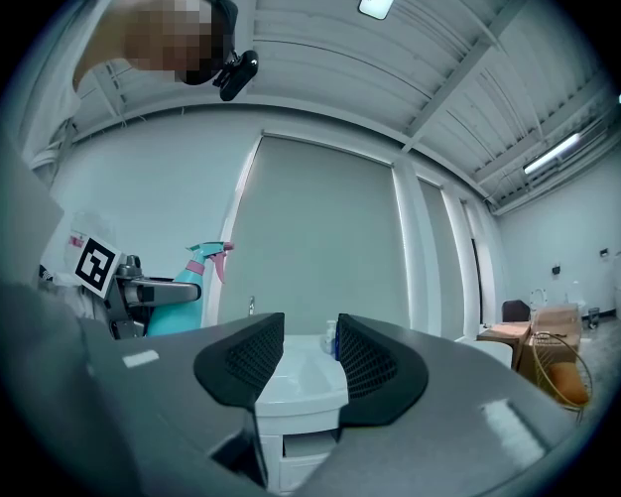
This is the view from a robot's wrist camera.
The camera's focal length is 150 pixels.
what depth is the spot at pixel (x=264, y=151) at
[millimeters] 1218 millimeters
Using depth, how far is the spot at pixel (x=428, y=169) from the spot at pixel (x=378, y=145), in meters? 0.797 meters
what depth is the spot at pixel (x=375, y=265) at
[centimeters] 116.9 centimeters
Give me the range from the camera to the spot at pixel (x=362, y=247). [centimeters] 118.1 centimeters
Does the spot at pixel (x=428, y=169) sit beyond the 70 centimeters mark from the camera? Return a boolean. true
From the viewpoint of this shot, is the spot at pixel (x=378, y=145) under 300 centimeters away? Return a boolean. true
